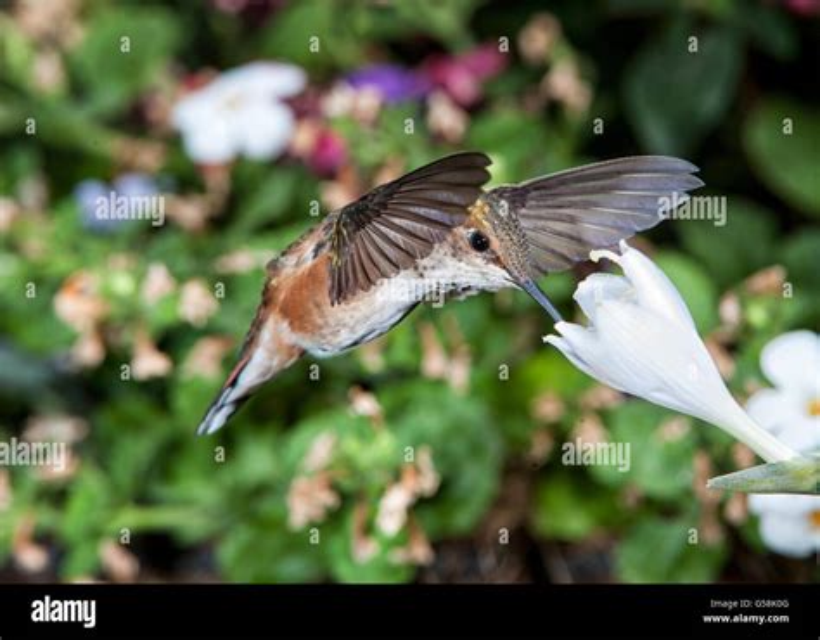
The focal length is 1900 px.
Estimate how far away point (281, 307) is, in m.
0.318
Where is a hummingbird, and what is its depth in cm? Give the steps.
Location: (440, 253)
Edges: (198, 429), (682, 160)
Size in the image = sqrt((682 - 198)^2 + (429 - 160)^2) = 554 px
Actual size: about 8.6 cm
Depth = focal length * actual size / size in the image = 1900 * 8.6 / 554 = 29.5 cm
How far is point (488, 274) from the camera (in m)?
0.281
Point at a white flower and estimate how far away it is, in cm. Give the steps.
Location: (654, 348)
Edges: (582, 282), (777, 460)
Size in the image = sqrt((777 - 582)^2 + (460 - 282)^2) = 264 px
Actual size: about 4.4 cm
Depth = focal length * actual size / size in the image = 1900 * 4.4 / 264 = 31.7 cm
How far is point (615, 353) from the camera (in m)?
0.310
